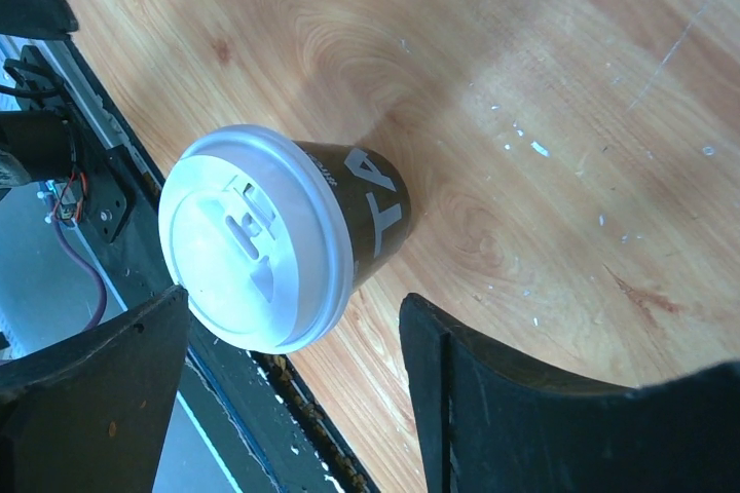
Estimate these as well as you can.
**Question:** Check the distance from my fingertips to the white lid. Give it in mm. A rough figure will do. Answer in JSON.
**Answer:** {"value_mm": 22}

